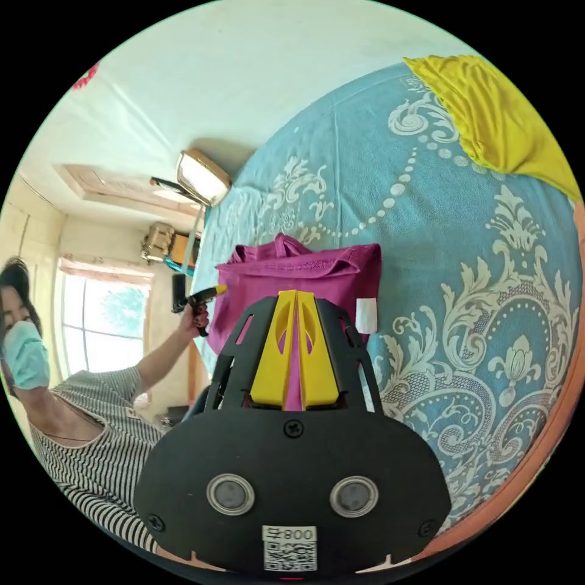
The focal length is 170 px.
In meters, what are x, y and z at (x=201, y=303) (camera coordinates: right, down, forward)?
(-0.267, 0.023, 0.441)

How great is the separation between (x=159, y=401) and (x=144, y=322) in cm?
174.0

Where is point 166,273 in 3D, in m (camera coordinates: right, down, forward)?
(-2.284, -0.398, 2.505)

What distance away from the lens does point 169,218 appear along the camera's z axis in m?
1.651

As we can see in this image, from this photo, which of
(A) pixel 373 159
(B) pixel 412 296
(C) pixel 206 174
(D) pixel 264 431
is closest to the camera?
(D) pixel 264 431

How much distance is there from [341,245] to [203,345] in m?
0.675

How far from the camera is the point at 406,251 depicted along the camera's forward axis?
15.1 cm

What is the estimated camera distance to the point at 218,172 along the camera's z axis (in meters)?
0.685

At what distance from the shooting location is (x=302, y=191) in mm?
308

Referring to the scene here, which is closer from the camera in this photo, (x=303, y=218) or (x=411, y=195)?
(x=411, y=195)

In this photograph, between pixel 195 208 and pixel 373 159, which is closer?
pixel 373 159

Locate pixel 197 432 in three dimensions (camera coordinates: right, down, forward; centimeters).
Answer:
(-3.2, 4.4, 3.9)

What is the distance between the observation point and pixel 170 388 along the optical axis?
2677 millimetres

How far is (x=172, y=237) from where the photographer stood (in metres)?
1.962

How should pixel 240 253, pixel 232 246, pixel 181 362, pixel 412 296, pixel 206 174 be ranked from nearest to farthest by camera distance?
1. pixel 412 296
2. pixel 240 253
3. pixel 232 246
4. pixel 206 174
5. pixel 181 362

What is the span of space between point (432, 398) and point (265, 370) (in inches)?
6.18

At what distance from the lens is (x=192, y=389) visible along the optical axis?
119.26 inches

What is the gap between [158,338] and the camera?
253.1 centimetres

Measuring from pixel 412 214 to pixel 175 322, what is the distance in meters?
3.587

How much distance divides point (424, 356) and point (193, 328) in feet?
1.736

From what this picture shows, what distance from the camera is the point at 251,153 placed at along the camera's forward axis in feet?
2.057

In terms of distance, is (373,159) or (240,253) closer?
(373,159)

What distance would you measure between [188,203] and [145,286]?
1.886m
